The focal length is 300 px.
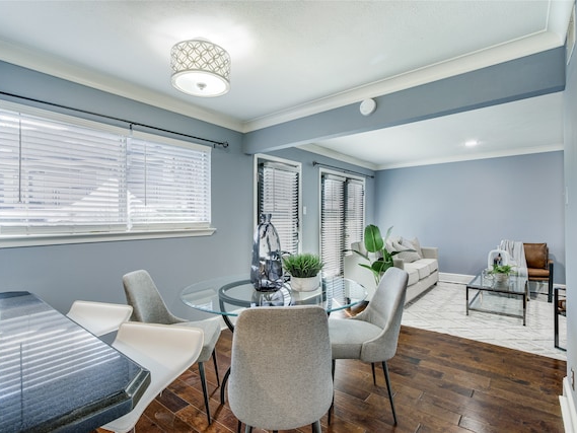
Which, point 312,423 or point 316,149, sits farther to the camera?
point 316,149

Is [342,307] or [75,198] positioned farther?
[75,198]

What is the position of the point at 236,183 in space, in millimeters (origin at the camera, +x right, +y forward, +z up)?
(-624, 3571, 401)

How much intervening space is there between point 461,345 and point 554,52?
2.51m

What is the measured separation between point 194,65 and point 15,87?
1.34m

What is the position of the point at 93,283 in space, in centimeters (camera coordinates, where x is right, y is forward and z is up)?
(-156, 236, -54)

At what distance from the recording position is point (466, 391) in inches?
85.7

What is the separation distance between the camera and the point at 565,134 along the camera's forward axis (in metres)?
2.02

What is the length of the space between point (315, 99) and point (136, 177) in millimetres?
1813

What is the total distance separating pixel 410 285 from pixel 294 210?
1.94 metres

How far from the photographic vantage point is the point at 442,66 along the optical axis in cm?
222

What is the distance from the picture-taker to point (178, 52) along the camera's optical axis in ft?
5.76

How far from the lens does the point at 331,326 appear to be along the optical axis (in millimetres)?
2027

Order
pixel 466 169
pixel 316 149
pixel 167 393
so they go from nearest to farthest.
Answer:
pixel 167 393 → pixel 316 149 → pixel 466 169

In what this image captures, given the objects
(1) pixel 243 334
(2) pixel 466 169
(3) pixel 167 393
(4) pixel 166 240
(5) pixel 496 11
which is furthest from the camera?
(2) pixel 466 169

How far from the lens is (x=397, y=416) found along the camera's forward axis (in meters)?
1.89

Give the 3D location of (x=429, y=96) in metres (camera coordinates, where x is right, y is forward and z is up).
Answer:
(1.07, 2.32, 0.91)

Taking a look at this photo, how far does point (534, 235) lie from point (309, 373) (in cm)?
568

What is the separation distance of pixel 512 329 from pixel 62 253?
4.46m

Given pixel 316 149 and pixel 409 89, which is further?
pixel 316 149

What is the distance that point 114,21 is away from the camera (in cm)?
172

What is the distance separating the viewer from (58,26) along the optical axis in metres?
1.76

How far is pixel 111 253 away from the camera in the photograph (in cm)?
248
